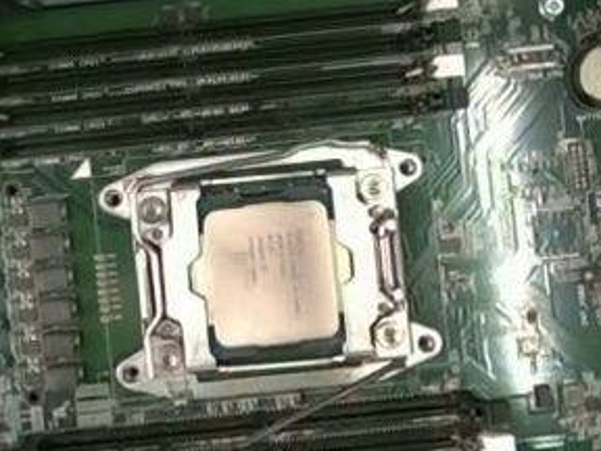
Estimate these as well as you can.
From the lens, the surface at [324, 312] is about 0.262 meters away.
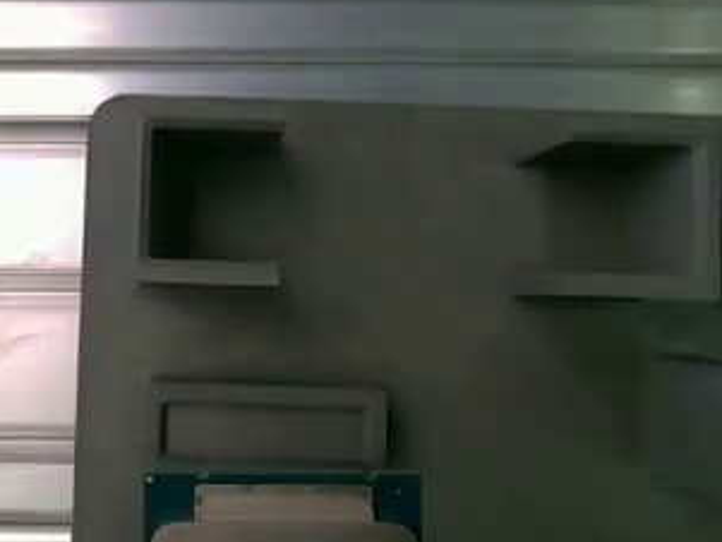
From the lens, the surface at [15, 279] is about 0.235 meters away.
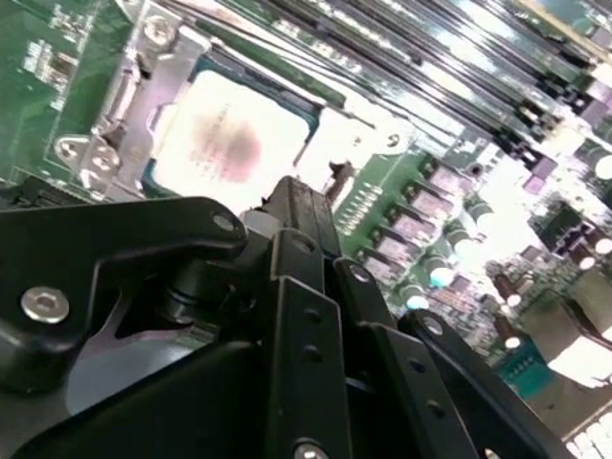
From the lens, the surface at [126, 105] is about 0.162 meters away.
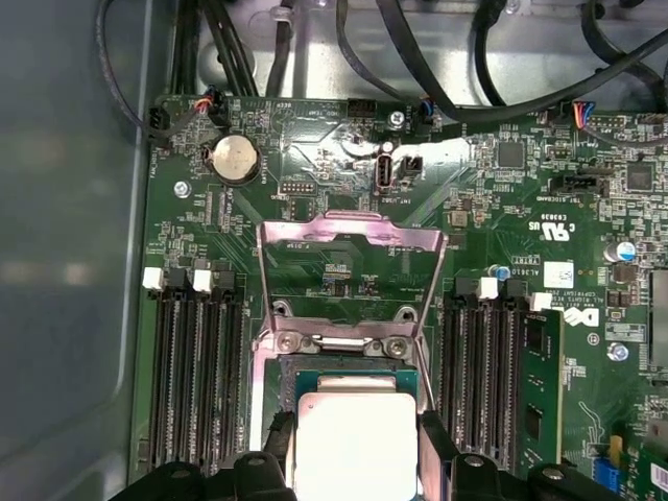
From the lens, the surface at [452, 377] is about 0.178 meters away.
